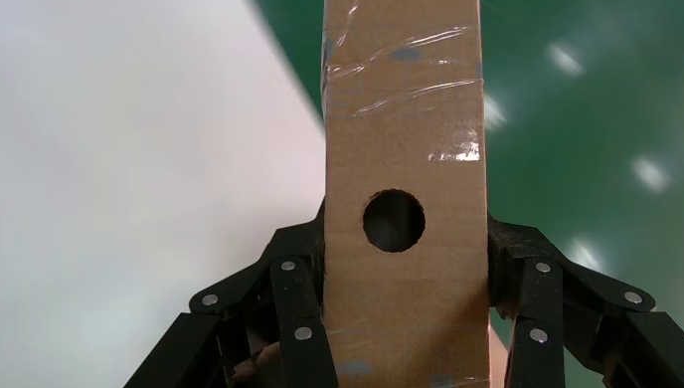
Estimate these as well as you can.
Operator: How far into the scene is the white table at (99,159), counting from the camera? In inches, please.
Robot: roughly 22.2 inches
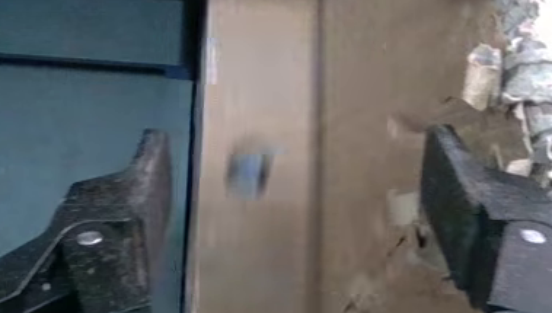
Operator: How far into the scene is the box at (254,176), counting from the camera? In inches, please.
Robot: roughly 12.5 inches
